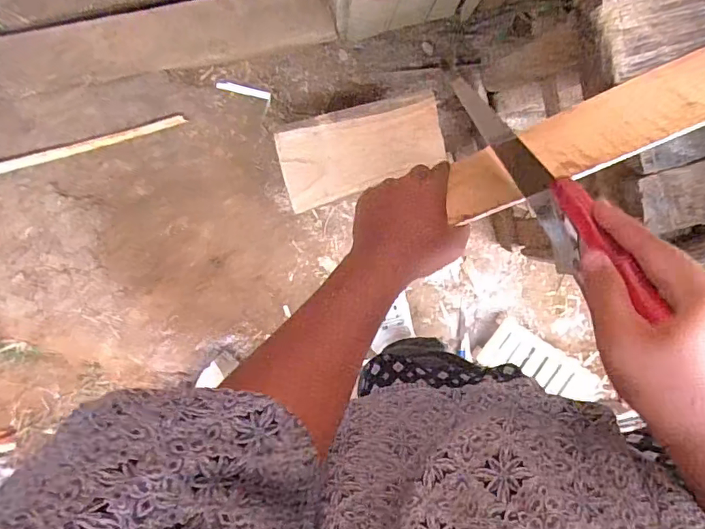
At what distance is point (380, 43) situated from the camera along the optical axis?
1161 millimetres

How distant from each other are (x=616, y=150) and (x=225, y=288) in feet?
3.068

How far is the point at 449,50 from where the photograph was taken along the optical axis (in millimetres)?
1185

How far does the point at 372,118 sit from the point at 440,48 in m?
0.307

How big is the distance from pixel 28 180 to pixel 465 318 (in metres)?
1.018

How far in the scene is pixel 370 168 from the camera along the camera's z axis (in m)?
1.077

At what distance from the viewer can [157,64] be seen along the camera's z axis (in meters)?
1.133

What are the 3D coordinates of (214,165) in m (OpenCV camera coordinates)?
(-0.309, -0.223, 1.161)

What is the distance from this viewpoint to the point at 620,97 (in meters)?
0.525

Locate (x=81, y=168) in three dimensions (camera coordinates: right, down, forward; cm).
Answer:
(-56.4, -20.1, 109.2)

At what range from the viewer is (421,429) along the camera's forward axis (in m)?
0.407

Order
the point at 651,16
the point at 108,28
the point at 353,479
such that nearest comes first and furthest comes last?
the point at 353,479 < the point at 651,16 < the point at 108,28

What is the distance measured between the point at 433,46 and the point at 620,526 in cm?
112.5

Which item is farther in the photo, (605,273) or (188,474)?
(605,273)

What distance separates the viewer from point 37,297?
1056 millimetres

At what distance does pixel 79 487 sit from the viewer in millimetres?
234

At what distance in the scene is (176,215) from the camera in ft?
3.589

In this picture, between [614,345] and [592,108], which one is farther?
[592,108]

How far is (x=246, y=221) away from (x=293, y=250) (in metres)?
0.136

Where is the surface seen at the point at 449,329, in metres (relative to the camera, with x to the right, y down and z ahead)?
(0.242, 0.161, 1.246)

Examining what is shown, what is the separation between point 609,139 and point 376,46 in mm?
787

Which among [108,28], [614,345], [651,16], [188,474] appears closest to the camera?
[188,474]

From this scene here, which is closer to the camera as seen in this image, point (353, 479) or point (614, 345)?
point (614, 345)
